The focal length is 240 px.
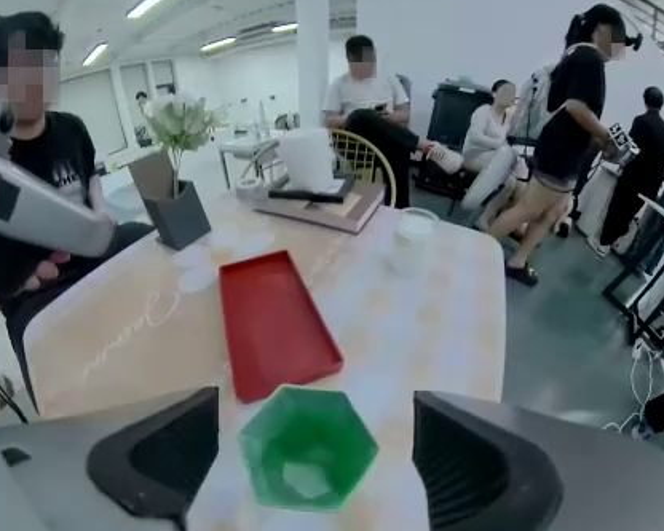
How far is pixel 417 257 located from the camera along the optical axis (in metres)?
0.312

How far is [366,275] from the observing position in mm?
331

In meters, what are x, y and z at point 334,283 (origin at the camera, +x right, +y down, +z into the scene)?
(0.003, 0.023, 0.318)

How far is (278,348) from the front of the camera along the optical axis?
238 millimetres

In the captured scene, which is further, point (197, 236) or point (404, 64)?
point (404, 64)

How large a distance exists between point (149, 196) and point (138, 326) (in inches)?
8.35

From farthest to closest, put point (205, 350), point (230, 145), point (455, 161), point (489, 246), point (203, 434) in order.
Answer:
point (230, 145) > point (455, 161) > point (489, 246) > point (205, 350) > point (203, 434)

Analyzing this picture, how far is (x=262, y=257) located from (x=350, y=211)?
172 mm

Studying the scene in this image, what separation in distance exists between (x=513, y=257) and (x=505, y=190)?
1.578 feet

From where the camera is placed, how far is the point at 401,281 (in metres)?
0.320

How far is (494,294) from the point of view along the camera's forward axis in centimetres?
30.0

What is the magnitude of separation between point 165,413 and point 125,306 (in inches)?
13.17

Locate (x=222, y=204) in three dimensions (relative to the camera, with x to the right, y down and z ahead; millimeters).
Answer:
(-250, -141, 511)

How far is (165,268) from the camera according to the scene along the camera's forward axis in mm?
338

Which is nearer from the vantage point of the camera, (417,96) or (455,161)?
(455,161)

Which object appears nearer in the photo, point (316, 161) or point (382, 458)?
point (382, 458)

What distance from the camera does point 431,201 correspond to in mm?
2143

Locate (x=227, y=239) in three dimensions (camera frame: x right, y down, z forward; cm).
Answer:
(-18.3, -4.5, 39.8)

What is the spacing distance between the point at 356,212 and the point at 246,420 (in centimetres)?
33.9

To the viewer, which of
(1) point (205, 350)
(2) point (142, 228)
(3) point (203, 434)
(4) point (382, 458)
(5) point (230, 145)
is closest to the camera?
(3) point (203, 434)

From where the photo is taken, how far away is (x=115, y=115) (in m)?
2.886

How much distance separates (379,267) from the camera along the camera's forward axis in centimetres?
34.4

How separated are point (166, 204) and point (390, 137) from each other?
1.214m
